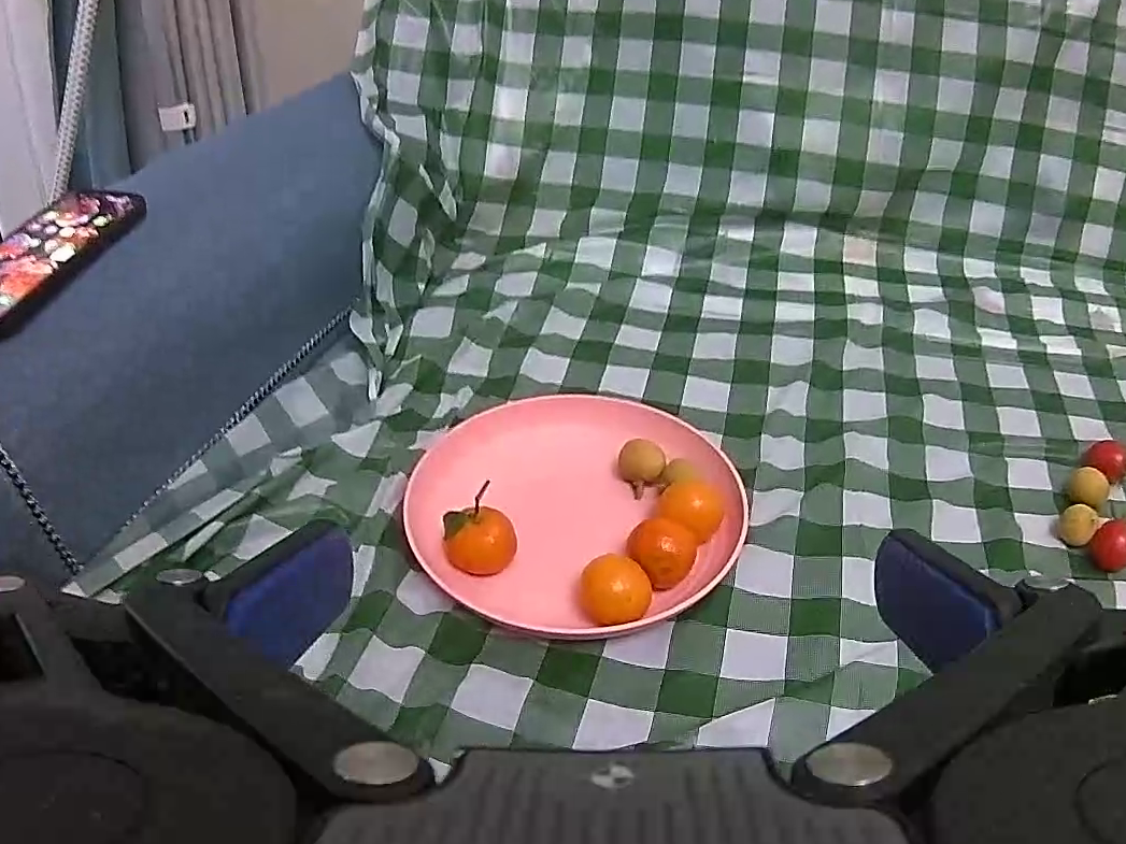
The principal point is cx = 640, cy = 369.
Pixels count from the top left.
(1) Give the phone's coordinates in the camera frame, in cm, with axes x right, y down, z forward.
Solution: (-34.1, -7.0, 42.2)
